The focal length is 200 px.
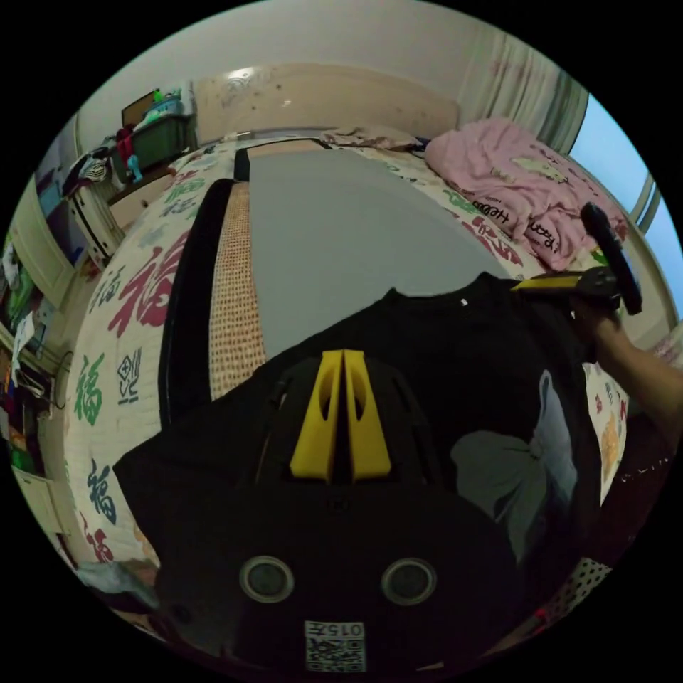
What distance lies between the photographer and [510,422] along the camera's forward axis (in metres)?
0.187

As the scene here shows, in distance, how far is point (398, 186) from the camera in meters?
0.472

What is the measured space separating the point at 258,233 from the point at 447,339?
336 millimetres

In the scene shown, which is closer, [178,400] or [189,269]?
[178,400]

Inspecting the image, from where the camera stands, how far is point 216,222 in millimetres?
293

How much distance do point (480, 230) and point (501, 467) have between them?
583 millimetres

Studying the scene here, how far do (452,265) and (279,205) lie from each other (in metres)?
0.366

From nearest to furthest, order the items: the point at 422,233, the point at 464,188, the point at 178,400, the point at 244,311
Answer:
1. the point at 178,400
2. the point at 244,311
3. the point at 422,233
4. the point at 464,188

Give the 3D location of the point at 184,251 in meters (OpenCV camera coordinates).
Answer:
(-0.259, -0.158, 0.237)

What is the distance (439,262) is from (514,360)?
0.663 feet

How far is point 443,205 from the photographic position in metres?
0.466

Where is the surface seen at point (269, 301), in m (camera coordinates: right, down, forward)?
(-0.091, -0.058, 0.228)

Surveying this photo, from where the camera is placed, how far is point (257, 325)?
0.700 ft

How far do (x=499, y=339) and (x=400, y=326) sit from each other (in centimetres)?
16.3

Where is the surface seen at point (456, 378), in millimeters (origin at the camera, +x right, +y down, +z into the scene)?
(126, 33, 203)

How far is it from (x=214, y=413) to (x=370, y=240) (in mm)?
329

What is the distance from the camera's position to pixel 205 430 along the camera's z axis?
0.155 metres

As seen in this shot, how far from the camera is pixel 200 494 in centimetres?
12.4

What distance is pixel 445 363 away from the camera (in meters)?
0.210

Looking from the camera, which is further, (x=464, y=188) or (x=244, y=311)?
(x=464, y=188)

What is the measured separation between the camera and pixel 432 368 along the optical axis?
20.5 centimetres

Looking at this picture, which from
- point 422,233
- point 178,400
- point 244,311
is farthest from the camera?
point 422,233
